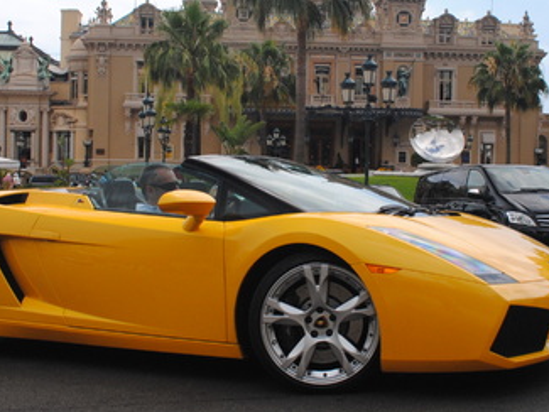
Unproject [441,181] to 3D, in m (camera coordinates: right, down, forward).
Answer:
(2.90, -0.43, 14.70)

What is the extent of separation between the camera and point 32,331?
16.2 feet

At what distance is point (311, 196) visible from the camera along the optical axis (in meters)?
4.62

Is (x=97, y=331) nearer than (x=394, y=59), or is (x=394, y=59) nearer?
(x=97, y=331)

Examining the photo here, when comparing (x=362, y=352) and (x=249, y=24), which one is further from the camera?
(x=249, y=24)

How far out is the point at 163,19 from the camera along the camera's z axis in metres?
39.8

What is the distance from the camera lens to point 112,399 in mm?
4160

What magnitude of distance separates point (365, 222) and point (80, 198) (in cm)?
180

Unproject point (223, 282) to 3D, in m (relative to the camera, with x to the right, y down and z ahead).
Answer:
(-0.25, 0.38, 4.29)

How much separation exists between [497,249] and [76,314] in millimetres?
2304

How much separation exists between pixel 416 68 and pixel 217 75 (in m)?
32.6

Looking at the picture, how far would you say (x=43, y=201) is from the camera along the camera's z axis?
5.22 meters

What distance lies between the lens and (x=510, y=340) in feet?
12.8

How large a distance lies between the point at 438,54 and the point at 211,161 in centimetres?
6623

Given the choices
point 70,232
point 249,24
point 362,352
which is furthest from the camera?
point 249,24

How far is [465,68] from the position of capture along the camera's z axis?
6866cm

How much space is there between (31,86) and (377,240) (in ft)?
249

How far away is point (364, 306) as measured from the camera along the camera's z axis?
13.3 feet

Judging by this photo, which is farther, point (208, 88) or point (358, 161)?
point (358, 161)

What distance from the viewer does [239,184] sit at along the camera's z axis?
455cm

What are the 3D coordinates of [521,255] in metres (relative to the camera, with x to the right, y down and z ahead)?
(1.27, 0.25, 4.38)

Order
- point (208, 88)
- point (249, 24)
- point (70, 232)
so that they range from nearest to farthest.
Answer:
point (70, 232)
point (208, 88)
point (249, 24)

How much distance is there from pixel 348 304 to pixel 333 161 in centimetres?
6464
